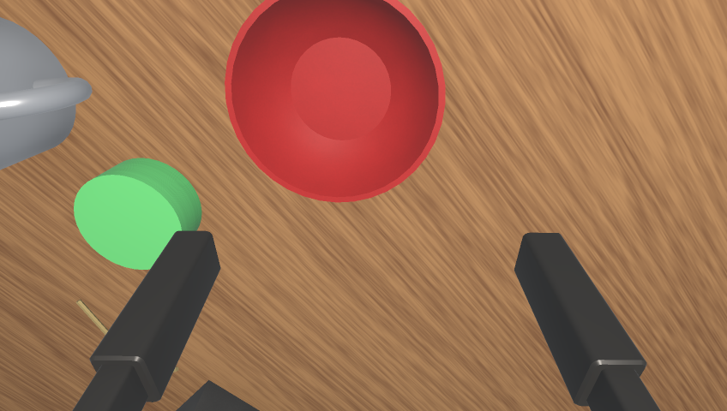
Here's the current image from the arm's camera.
Query: Camera-to-bowl at [335, 95] range? Answer in a sentence.
Result: From the viewpoint of this photo, the bowl at [335, 95] is 21.2 cm away.
Query: Point [502, 15] to the bowl at [335, 95], how far? Answer in a sentence.
Result: Measured point to point, point [502, 15] and the bowl at [335, 95] are 9.0 cm apart.
Query: Tell me the distance from the viewpoint to point [114, 3]. Answer in a sentence.
Result: In this image, the depth of point [114, 3] is roughly 20.3 cm.
